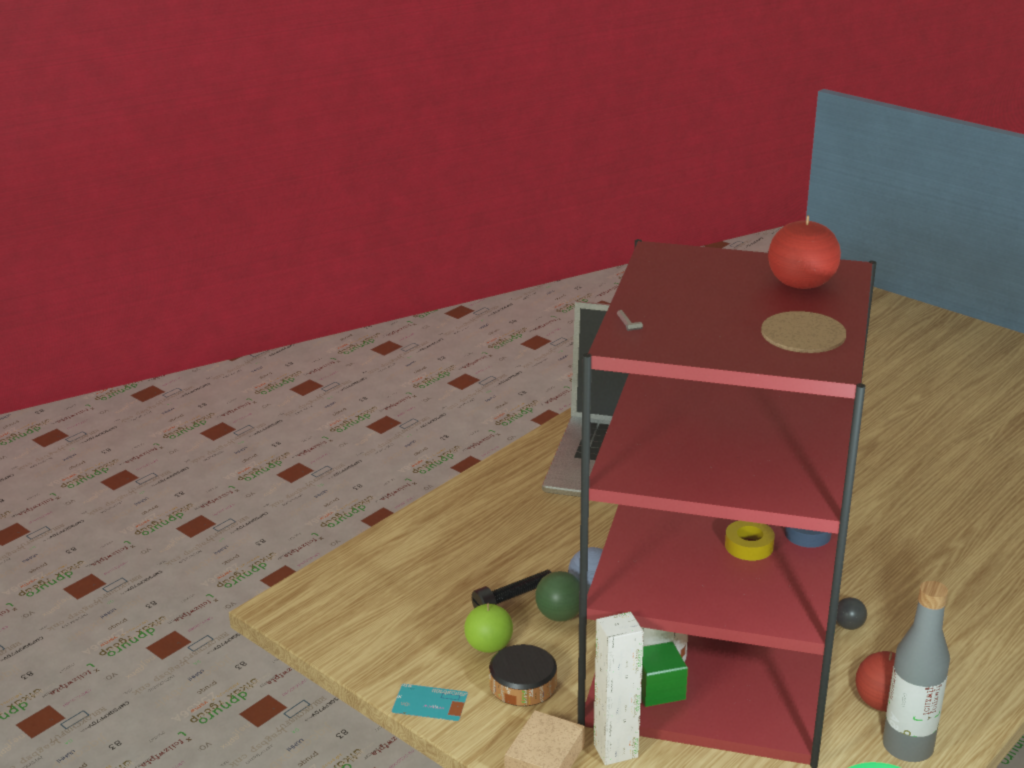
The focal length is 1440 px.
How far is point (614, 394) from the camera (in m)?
2.342
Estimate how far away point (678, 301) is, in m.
1.611
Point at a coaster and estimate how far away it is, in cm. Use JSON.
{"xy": [803, 332], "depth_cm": 153.4}
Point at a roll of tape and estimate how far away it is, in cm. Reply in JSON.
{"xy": [749, 547], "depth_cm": 173.2}
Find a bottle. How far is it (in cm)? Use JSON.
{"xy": [919, 680], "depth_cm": 163.5}
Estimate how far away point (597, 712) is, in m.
1.689
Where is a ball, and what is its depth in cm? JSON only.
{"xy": [851, 613], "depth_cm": 188.2}
